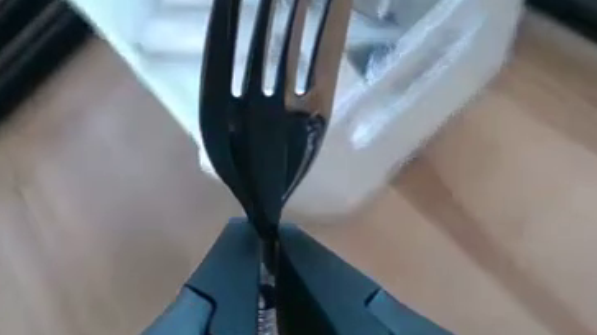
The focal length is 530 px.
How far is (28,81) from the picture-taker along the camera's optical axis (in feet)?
1.030

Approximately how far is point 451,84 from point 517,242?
0.203ft

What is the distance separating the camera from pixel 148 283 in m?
0.242

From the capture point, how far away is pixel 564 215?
7.95 inches

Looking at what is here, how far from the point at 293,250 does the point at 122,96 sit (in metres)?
0.229

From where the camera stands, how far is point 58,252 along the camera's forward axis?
0.264 meters

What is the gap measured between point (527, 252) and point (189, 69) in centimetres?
17.8

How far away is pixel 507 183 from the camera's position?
211 millimetres

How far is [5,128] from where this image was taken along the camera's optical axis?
0.311 metres

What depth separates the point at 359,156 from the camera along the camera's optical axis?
0.652 feet

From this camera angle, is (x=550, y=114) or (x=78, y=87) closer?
(x=550, y=114)

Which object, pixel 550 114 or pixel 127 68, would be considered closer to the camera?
pixel 550 114

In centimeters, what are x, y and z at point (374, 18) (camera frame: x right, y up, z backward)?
(3.4, 6.9, -25.2)

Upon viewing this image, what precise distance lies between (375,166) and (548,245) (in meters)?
0.065

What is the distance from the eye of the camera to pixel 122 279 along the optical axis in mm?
247

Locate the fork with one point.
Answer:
[285,69]

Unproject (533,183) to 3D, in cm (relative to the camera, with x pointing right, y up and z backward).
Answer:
(8.5, -0.5, -20.9)

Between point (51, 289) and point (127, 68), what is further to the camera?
point (127, 68)

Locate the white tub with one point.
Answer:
(349,36)
